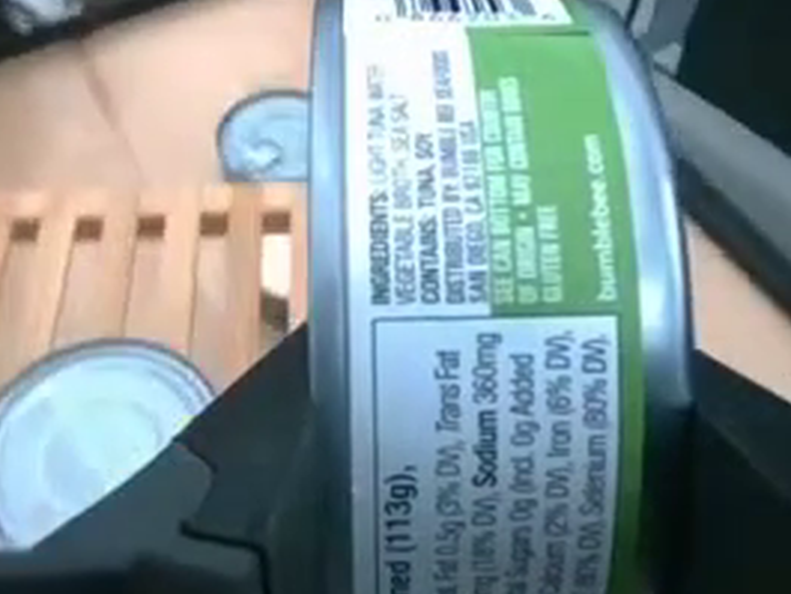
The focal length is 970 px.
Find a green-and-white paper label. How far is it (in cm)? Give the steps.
Position in the image: (496, 401)
Edge pixels: (351, 337), (637, 331)
Span in the image = √((637 − 351)² + (337 − 331)²) = 286 px
Actual span ≈ 2.5 cm
Distance from the camera = focal length × actual span ÷ span in the image = 970 × 2.5 ÷ 286 = 8.5 cm
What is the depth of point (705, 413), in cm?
8.3
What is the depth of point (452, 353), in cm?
8.3
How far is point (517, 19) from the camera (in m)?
0.100
